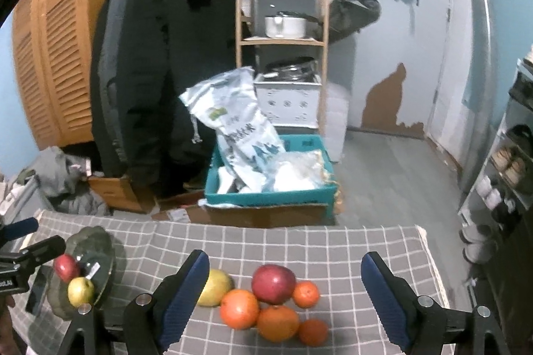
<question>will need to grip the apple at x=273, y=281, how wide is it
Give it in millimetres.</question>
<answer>66 mm</answer>
